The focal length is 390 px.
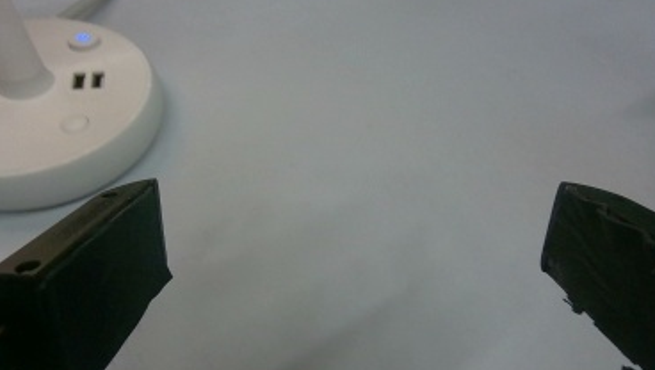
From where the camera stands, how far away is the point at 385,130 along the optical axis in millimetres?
247

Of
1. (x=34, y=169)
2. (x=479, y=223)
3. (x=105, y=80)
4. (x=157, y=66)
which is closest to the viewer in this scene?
(x=34, y=169)

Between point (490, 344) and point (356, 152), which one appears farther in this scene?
point (356, 152)

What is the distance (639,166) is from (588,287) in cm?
25.3

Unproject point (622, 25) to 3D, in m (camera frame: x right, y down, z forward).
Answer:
(0.294, -0.159, 0.389)

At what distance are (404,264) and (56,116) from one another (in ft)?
0.592

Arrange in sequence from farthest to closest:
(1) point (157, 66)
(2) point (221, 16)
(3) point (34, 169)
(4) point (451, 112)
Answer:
(2) point (221, 16) > (4) point (451, 112) > (1) point (157, 66) > (3) point (34, 169)

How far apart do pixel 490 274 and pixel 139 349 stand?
0.543 ft

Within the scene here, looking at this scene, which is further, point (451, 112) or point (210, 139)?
point (451, 112)

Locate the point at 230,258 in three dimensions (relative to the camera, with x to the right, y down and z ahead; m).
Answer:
(-0.045, 0.035, 0.180)

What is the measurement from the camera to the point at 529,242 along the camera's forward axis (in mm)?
215

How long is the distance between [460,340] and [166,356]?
0.126 meters

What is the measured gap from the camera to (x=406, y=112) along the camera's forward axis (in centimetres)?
26.1

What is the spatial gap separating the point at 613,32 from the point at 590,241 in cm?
40.8

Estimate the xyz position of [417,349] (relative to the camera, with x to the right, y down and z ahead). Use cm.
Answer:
(3.9, 7.2, 17.1)

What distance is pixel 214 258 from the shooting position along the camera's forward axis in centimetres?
17.9

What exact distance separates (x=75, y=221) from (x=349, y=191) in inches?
6.15

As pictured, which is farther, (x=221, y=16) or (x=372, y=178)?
(x=221, y=16)

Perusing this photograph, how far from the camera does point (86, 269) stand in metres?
0.065

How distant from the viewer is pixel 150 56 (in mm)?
252

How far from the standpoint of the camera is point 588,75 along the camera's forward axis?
32.5 cm

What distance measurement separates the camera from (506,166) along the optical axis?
0.810ft

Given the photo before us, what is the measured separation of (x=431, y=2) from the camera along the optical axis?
1.167ft
